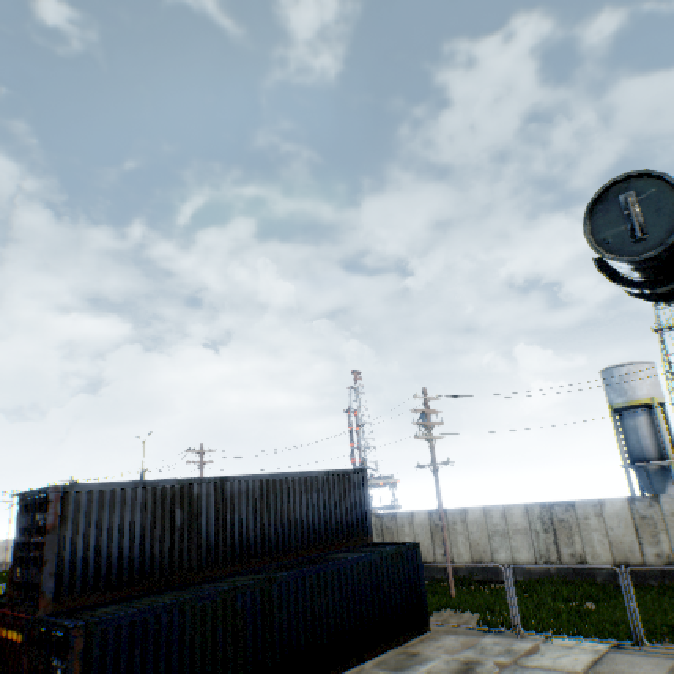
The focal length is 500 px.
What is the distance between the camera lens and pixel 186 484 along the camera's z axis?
1617 centimetres

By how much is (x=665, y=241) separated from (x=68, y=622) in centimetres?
1314

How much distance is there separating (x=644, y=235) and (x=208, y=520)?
1551 centimetres

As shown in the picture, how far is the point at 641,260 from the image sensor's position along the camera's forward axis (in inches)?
157

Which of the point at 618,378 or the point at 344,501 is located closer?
the point at 344,501

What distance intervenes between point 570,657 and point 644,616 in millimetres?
4773

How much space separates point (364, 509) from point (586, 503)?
10.8m

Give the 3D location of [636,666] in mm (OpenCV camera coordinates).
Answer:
(7889, 8628, 12915)

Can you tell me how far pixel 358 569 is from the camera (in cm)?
1685

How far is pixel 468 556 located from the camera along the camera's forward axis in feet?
89.1

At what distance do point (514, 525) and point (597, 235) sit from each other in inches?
975

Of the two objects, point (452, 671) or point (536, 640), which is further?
point (536, 640)

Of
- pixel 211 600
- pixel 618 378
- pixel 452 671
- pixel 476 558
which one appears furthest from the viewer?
pixel 618 378

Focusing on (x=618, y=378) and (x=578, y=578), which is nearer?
(x=578, y=578)

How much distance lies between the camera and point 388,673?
14741 millimetres

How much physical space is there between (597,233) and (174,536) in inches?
587

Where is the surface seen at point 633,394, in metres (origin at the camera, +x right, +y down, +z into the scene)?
(23.09, 4.44, 37.76)

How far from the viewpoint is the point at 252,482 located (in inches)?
704

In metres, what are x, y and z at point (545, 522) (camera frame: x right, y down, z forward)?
(10.39, 9.13, 24.51)

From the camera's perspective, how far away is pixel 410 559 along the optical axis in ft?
61.4

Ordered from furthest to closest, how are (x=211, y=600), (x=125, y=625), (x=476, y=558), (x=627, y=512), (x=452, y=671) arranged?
(x=476, y=558) → (x=627, y=512) → (x=452, y=671) → (x=211, y=600) → (x=125, y=625)

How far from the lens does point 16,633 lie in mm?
13083

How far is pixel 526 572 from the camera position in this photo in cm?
2480
